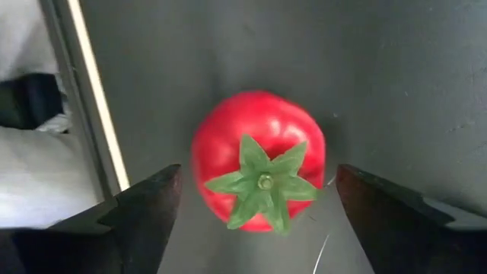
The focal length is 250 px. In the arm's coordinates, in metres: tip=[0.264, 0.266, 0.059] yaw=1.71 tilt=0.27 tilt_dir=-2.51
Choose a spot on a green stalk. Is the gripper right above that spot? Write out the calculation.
Green stalk: at (259, 155)
Going straight down, the gripper lands at: (266, 179)
Error right in the picture ≈ -0.003 m
Error up in the picture ≈ 0.013 m
Picture right, in the arm's axes = (cos(yaw), sin(yaw)) = (cos(1.71), sin(1.71)) = (-0.139, 0.990)
Picture up, in the arm's axes = (-sin(yaw), cos(yaw)) = (-0.990, -0.139)
Move = error right * picture right + error up * picture up = -0.003 * (-0.139, 0.990) + 0.013 * (-0.990, -0.139) = (-0.012, -0.005) m
Goal = tip + move = (0.264, 0.266) + (-0.012, -0.005) = (0.252, 0.261) m
Distance to move = sqrt((-0.012)^2 + (-0.005)^2) = 0.013 m
Lined up (within 0.02 m)? 0.013 < 0.02, so yes
